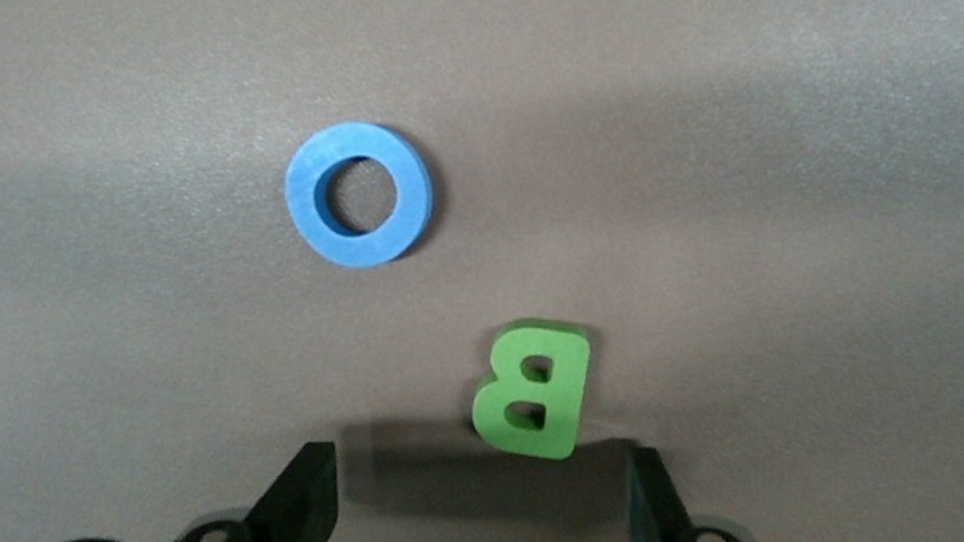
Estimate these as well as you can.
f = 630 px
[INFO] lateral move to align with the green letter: 1.2 centimeters right
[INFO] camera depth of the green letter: 15.1 centimeters
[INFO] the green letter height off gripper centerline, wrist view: 2.6 centimeters up
